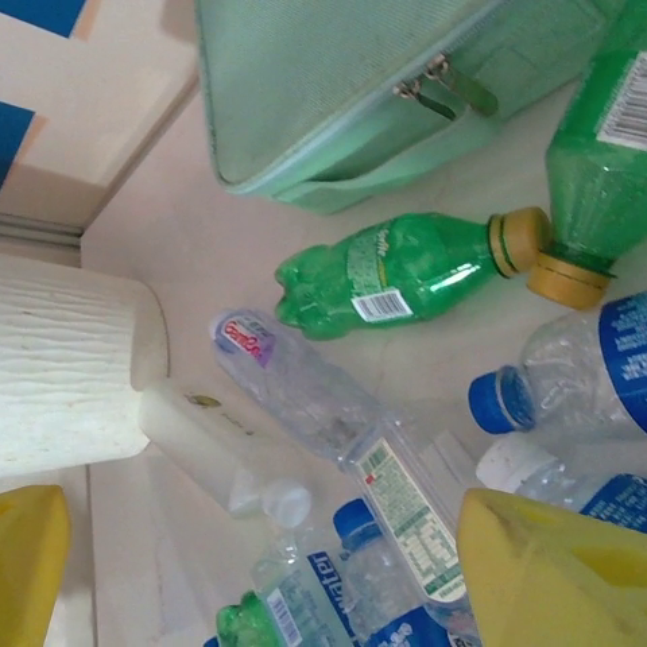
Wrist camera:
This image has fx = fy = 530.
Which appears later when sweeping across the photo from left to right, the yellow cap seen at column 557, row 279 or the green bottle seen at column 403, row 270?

the yellow cap

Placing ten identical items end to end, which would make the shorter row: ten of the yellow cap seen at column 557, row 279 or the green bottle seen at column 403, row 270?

the yellow cap

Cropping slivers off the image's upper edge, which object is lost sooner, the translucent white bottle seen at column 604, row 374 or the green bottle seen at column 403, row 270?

the green bottle

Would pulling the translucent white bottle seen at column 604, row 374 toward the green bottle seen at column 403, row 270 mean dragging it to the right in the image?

no

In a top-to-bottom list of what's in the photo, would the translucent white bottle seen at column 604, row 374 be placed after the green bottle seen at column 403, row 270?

yes

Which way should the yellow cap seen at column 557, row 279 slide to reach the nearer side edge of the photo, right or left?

right

